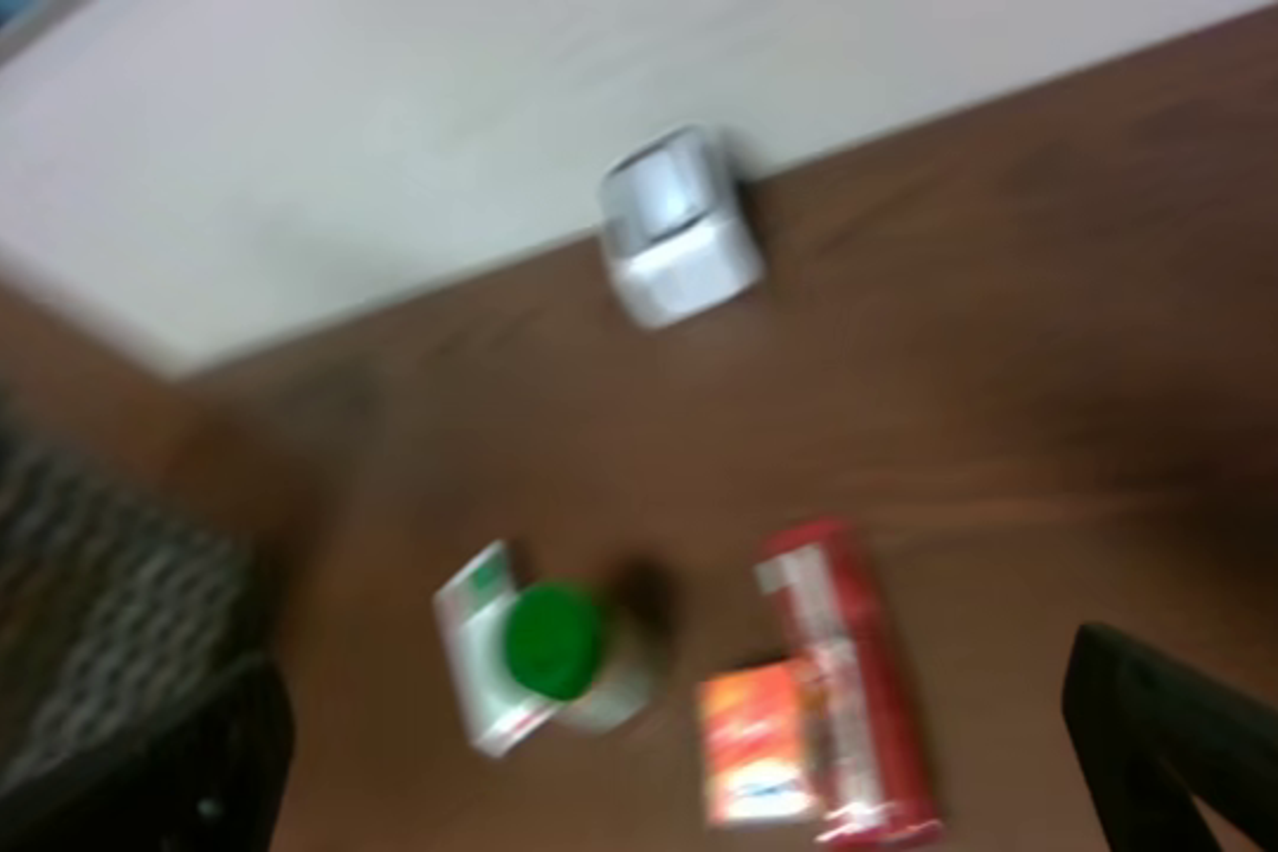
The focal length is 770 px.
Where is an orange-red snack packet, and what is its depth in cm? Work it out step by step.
Position in the image: (758, 789)
Edge pixels: (706, 748), (803, 739)
Size in the image = sqrt((803 - 706)^2 + (748 - 739)^2) = 97 px
Real size: about 5.0 cm
Distance from the camera = focal length * real size / size in the image = 770 * 5.0 / 97 = 39.7 cm
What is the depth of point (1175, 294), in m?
0.423
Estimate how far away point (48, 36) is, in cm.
61.1
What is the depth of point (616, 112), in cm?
61.5
